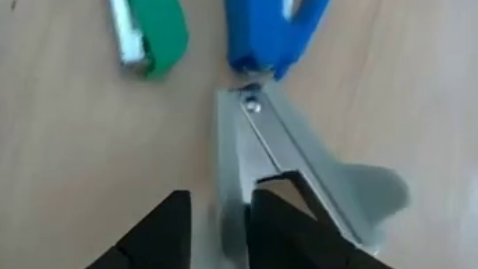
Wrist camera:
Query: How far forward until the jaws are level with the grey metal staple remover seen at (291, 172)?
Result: 1 cm
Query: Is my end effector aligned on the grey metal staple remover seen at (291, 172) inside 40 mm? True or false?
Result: True
